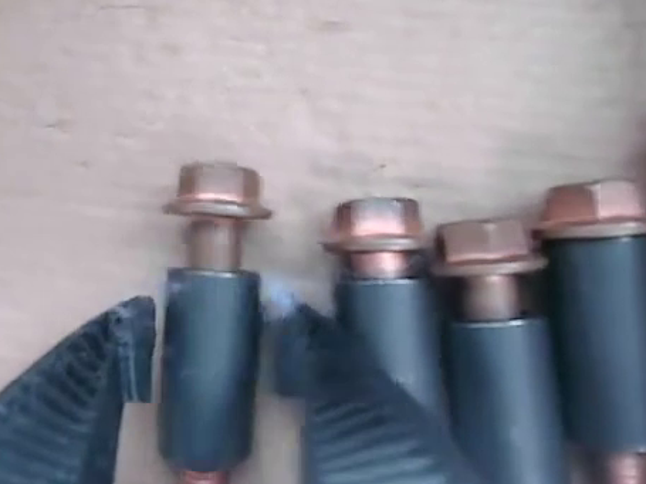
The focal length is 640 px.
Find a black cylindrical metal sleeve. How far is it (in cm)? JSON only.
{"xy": [213, 318], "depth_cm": 12.2}
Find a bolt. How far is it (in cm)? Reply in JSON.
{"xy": [374, 234], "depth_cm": 11.8}
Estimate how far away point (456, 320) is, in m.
0.120
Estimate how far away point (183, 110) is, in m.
0.144
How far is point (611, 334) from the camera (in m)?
0.110
